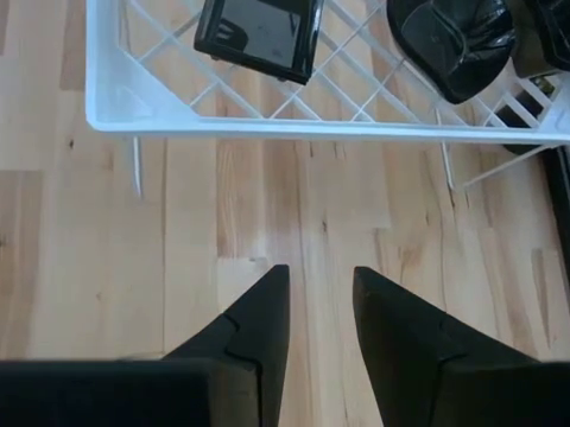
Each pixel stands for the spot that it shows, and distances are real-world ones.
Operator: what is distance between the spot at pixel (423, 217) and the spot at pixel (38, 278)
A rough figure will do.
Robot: around 36 cm
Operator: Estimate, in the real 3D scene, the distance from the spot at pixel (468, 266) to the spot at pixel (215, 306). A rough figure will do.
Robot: around 27 cm
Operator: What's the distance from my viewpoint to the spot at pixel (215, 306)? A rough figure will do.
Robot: around 33 cm
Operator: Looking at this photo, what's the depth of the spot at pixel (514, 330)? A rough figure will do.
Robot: around 40 cm
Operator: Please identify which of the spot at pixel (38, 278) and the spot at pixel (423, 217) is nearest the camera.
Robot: the spot at pixel (38, 278)
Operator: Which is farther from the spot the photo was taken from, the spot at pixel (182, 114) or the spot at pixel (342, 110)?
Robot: the spot at pixel (342, 110)
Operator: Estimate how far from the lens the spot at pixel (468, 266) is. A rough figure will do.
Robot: around 41 cm
